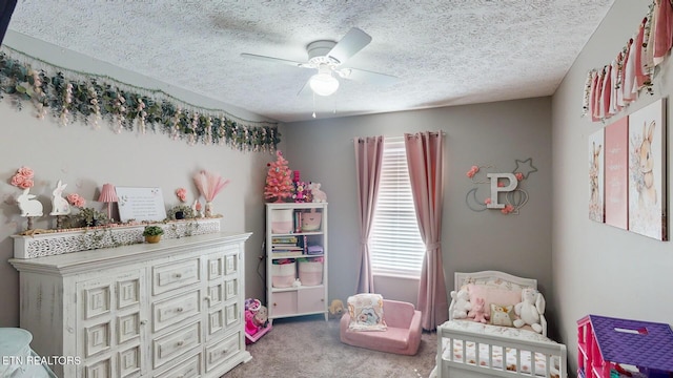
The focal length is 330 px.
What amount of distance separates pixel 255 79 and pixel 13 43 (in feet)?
4.87

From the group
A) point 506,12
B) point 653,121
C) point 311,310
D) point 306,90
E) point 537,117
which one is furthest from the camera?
point 311,310

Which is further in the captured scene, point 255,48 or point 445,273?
point 445,273

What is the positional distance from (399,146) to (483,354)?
2.30 meters

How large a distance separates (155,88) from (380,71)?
189cm

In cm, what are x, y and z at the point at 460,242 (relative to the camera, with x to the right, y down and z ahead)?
(135, 58, 364)

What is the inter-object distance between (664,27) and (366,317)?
310 cm

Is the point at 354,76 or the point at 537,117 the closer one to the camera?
the point at 354,76

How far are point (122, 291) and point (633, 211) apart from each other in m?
2.73

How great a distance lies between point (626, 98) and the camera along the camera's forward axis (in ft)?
4.71

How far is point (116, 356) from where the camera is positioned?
2.03 metres

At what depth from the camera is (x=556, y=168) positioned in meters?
3.07

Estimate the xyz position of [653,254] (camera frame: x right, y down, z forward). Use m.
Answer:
(1.23, 0.26, 1.29)

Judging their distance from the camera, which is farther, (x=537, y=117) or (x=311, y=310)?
(x=311, y=310)

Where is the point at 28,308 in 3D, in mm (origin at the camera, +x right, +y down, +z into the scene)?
(-1752, 680, 1894)

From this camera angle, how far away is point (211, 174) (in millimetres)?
3283

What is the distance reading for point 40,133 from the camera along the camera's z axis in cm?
209

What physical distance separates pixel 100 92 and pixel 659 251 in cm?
326

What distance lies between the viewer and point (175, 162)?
3002 mm

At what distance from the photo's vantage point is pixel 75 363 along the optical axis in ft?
5.97

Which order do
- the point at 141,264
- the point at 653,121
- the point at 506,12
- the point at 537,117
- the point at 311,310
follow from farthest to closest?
1. the point at 311,310
2. the point at 537,117
3. the point at 141,264
4. the point at 506,12
5. the point at 653,121

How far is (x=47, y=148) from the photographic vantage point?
212cm

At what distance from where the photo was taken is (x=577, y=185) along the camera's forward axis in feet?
7.70
